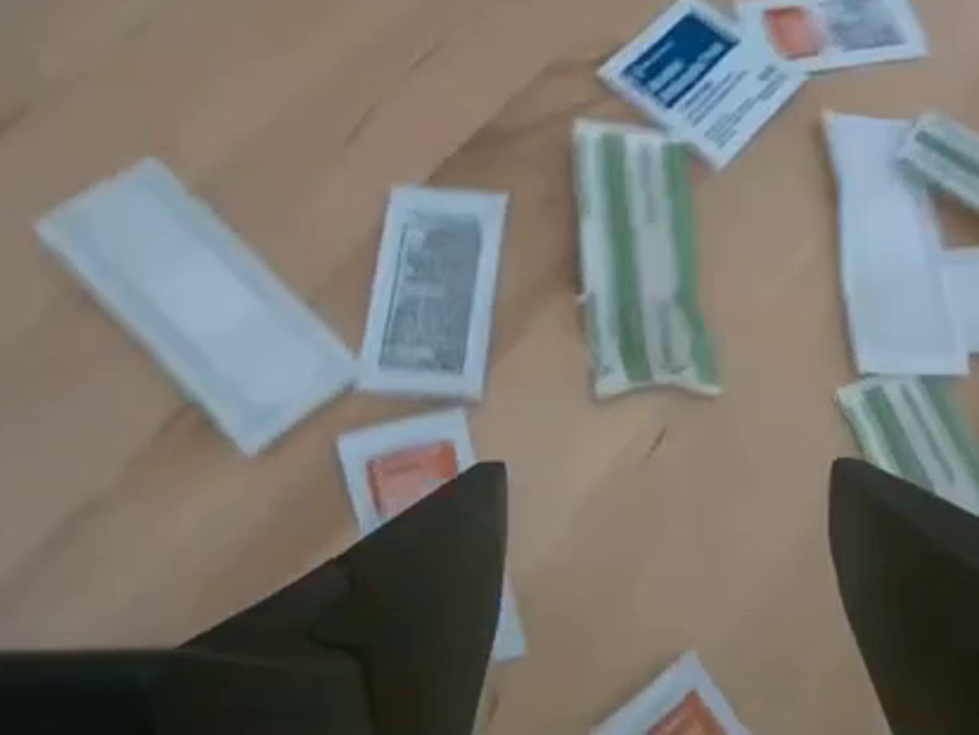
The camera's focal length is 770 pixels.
Query: After img = np.fliplr(img), which side of the long white strip packet at column 178, row 283 is the dark blue label at column 674, row 62 on, left or right?
Result: Left.
Query: The arm must reach the long white strip packet at column 178, row 283, starting from the dark blue label at column 674, row 62; which direction across the image is that, right or left?
Result: Left.
